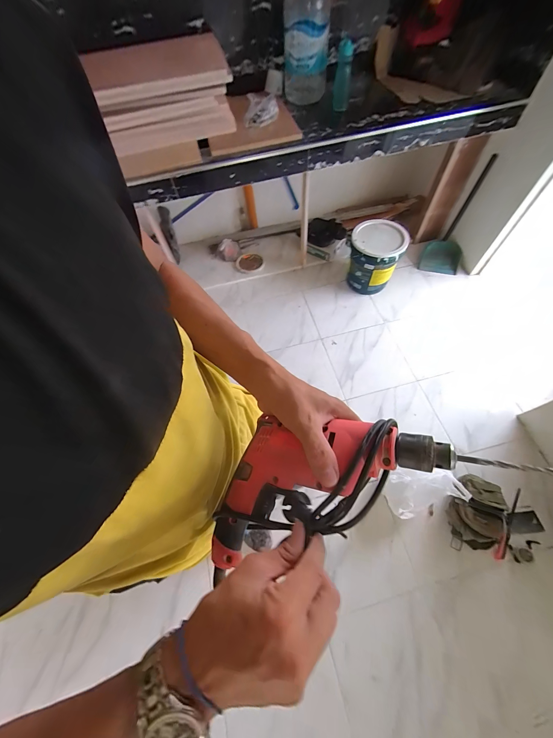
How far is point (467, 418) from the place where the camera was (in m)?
1.236

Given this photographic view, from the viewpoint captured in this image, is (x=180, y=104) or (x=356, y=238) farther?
(x=356, y=238)

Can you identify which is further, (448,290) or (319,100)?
(448,290)

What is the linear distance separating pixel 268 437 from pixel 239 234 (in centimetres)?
190.2

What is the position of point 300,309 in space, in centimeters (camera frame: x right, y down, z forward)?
(14.4, -35.9, 162.5)

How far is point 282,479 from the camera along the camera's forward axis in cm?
29.9

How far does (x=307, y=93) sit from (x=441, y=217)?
3.301 feet

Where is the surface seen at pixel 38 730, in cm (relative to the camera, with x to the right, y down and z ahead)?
(-17.7, 26.9, 20.1)

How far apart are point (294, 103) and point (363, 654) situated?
2.324 metres

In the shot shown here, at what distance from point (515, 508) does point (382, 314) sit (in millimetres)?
1044

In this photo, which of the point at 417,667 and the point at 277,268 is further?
the point at 277,268

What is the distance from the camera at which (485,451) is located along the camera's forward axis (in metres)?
1.190

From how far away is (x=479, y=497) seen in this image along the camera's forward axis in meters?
1.021

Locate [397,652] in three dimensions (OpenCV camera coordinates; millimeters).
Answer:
(407, 954, 909)

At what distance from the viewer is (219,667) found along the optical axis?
18.1 centimetres

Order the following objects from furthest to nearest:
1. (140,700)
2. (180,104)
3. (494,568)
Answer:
(180,104), (494,568), (140,700)

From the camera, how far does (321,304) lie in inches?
63.61

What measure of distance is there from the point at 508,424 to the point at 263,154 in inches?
62.26

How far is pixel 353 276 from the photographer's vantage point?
161.2 cm

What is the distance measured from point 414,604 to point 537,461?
31.45 inches

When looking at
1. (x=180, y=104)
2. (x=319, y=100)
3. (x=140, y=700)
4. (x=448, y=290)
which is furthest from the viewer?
(x=448, y=290)

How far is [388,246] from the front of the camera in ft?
4.663

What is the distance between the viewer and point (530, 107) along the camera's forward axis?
114.6cm
